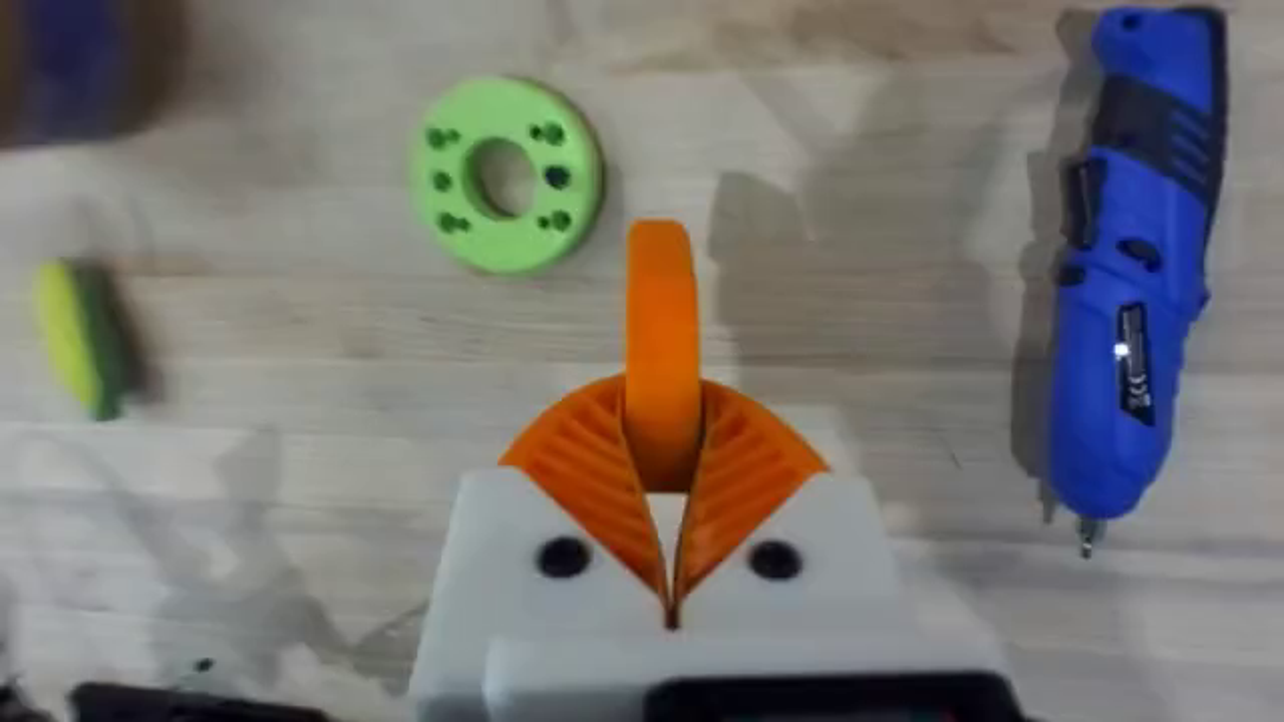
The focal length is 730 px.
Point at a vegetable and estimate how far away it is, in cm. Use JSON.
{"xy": [83, 335], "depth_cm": 40.4}
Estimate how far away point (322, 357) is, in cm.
41.2
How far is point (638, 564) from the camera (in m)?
0.147
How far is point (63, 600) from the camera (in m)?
0.508
